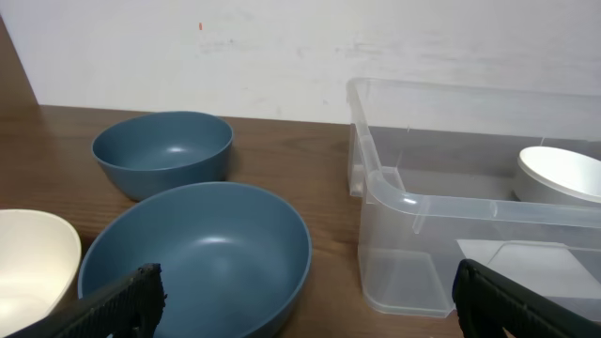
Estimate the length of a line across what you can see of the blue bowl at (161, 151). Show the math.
Actual span ≈ 15.6 cm
Edge pixels: (102, 167), (232, 134)
Span in the image = √((232 - 102)² + (167 - 134)²) = 134 px
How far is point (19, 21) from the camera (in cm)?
53.1
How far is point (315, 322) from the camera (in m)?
0.258
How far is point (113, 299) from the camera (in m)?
0.074
